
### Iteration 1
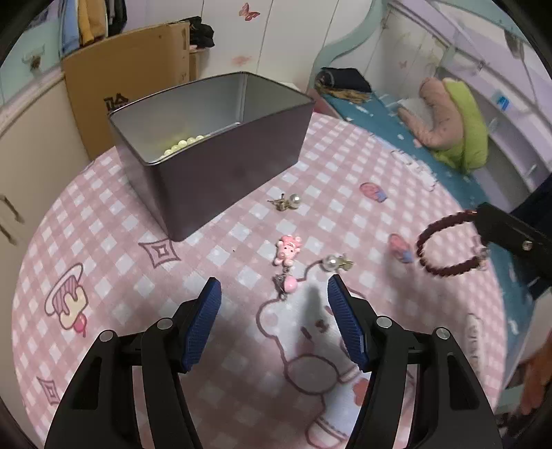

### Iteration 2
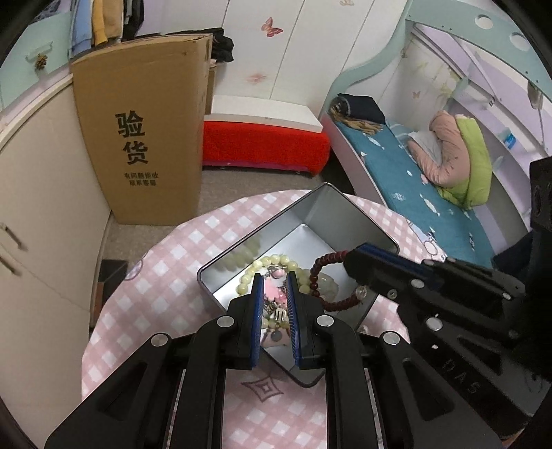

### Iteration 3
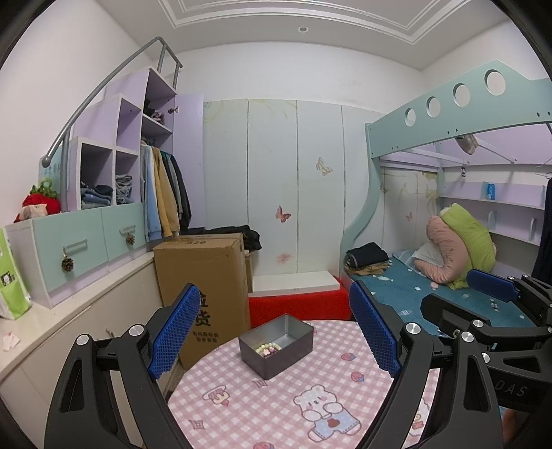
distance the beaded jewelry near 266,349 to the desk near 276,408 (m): 0.167
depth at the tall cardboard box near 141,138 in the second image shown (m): 0.583
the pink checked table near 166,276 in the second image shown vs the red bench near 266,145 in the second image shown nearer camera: pink checked table
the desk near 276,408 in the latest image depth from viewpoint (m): 0.281
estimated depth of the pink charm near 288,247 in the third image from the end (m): 0.145
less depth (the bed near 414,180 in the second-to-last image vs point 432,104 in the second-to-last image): bed near 414,180 in the second-to-last image
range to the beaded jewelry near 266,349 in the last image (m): 0.443
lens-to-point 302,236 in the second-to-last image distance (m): 0.235
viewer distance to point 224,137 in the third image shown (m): 1.585
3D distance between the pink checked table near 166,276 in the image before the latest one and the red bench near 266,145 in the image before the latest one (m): 1.084
